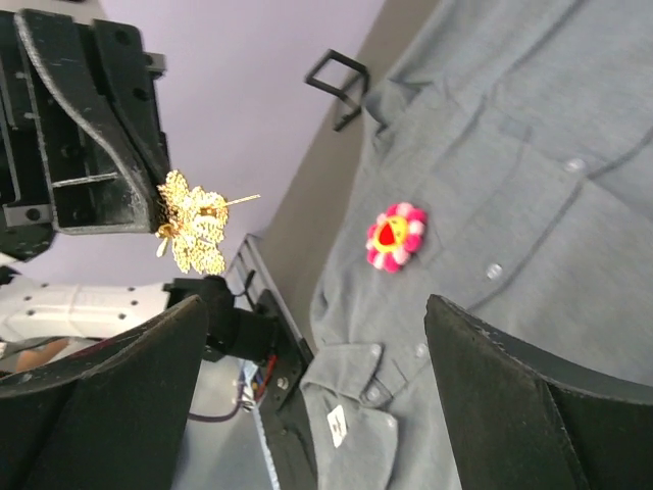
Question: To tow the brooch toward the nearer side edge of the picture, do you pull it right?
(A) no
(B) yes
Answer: A

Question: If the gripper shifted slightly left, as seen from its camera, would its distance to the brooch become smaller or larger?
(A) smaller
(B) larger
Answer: A

